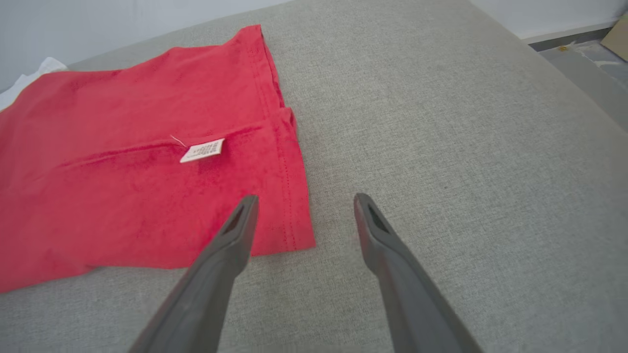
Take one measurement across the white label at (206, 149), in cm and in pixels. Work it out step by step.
Actual span ≈ 3.0 cm
Edge pixels: (183, 155), (221, 146)
Apparent span = √((221 - 183)² + (155 - 146)²) = 39 px
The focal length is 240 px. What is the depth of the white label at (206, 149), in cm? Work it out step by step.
Distance from the camera = focal length · actual span / apparent span = 240 · 3.0 / 39 = 18.5 cm
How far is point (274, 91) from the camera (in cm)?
20.7
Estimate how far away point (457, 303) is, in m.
0.139
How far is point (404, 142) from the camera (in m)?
0.184
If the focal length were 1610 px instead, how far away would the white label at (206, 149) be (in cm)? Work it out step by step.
Distance from the camera = focal length · actual span / apparent span = 1610 · 3.0 / 39 = 123.8 cm
